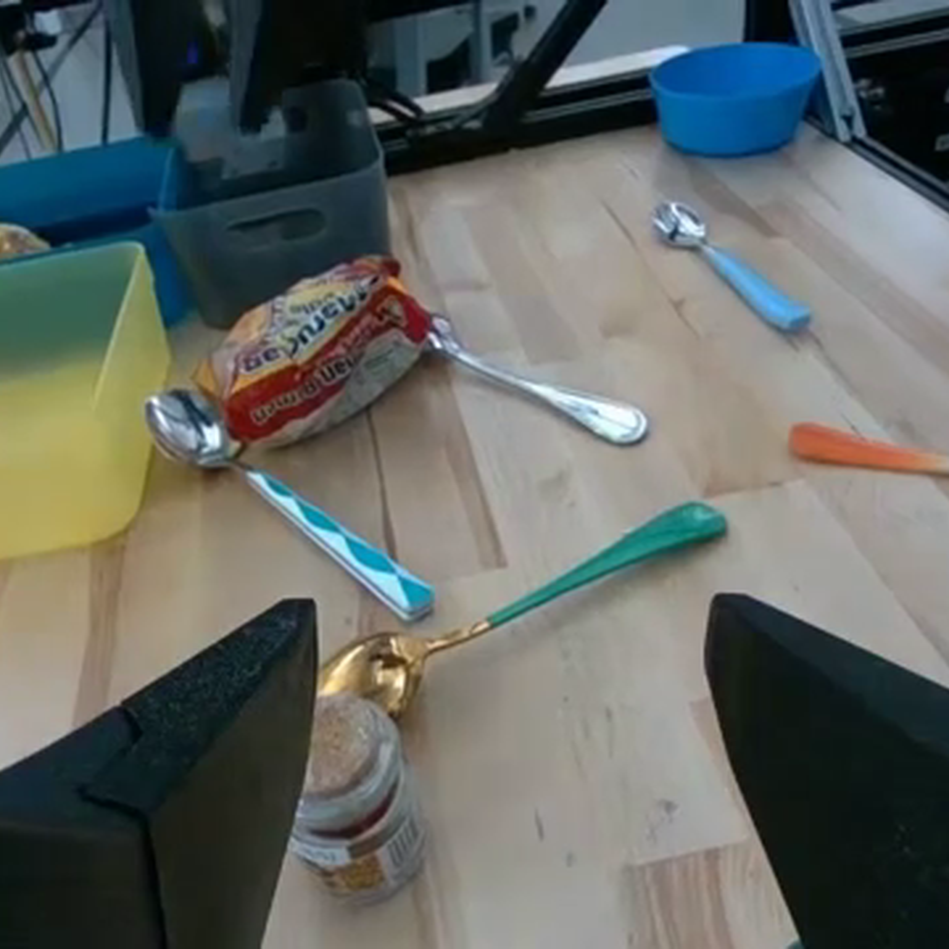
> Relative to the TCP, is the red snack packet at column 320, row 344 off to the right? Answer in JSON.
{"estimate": false}
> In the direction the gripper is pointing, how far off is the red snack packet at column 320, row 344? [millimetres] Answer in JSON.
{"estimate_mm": 299}
